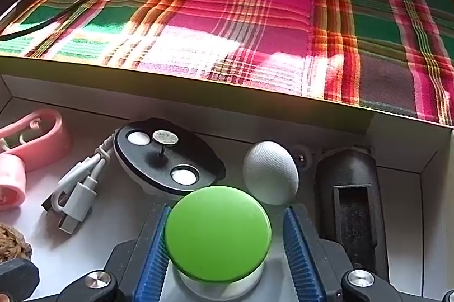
1. If this photo were turned upside down, which would then appear lower in it: the white ball or the green-lidded jar?
the white ball
2. To move the black holder located at 351,205 closer to the middle of the picture, which way would it have to go, left or right?
left
